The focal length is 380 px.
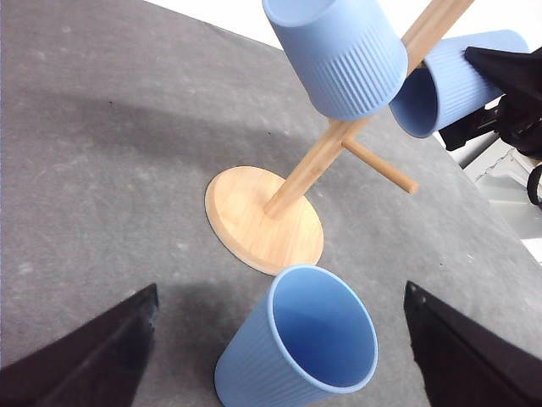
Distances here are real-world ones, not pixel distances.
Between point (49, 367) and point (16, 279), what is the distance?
0.24m

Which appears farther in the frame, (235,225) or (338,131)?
(235,225)

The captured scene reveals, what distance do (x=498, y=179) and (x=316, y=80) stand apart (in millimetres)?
1719

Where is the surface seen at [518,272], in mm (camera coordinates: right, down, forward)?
(455, 134, 744)

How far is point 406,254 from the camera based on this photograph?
0.57 metres

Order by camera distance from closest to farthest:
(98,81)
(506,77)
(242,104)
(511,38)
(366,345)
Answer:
1. (366,345)
2. (506,77)
3. (511,38)
4. (98,81)
5. (242,104)

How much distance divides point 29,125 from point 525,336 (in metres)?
0.72

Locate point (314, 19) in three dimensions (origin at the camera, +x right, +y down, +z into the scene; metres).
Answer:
(0.019, -0.108, 0.227)

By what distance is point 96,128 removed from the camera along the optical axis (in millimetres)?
401

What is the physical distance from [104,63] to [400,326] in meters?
0.48

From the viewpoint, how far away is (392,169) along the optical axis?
327mm

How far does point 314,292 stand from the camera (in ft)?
0.94

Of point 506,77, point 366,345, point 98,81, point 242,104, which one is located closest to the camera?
point 366,345

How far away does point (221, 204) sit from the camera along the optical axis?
1.346 feet

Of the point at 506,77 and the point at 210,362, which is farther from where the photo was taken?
the point at 506,77

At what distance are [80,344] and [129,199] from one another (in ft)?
0.98

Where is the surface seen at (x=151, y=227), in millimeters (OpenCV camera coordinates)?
(-121, 23, 358)

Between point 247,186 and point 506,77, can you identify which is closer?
point 506,77

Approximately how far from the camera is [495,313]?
1.964 feet

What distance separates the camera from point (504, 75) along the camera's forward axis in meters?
0.34

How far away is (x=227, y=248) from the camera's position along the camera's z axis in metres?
0.39

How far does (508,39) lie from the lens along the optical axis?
380 mm

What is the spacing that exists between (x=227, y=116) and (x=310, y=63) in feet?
1.01
